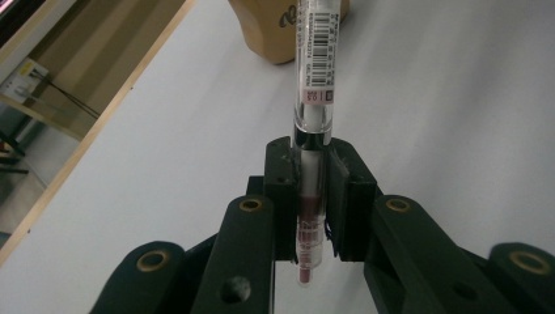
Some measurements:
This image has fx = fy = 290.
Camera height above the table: 13.0 cm
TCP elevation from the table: 4.3 cm
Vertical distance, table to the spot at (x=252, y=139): 0.0 cm
